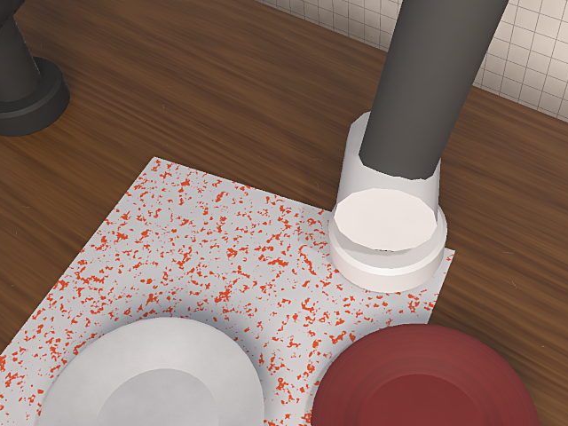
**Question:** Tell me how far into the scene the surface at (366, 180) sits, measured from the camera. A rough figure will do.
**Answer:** Close to 50 centimetres.

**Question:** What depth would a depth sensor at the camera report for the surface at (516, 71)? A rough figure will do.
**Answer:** Looks like 88 centimetres.

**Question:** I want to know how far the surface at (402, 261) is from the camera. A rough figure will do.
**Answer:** The surface at (402, 261) sits about 56 centimetres away.

